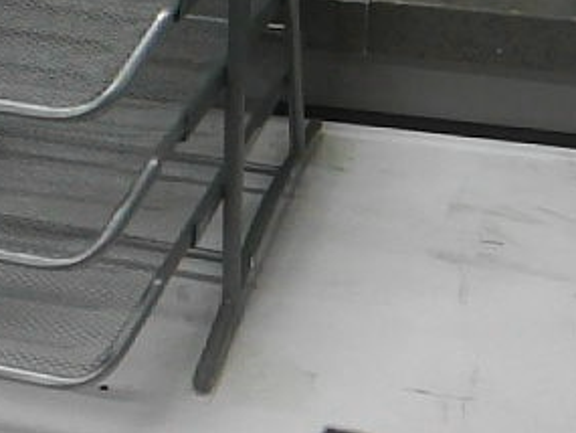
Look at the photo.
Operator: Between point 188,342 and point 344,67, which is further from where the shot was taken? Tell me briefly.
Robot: In this photo, of point 344,67 and point 188,342, the more distant one is point 344,67.
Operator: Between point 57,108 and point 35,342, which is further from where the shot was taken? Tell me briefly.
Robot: In this photo, of point 35,342 and point 57,108, the more distant one is point 35,342.
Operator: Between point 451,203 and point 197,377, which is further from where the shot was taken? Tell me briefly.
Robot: In this photo, of point 197,377 and point 451,203, the more distant one is point 451,203.
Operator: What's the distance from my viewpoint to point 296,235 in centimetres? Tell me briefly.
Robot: Seen from the camera, point 296,235 lies at a depth of 60.3 centimetres.
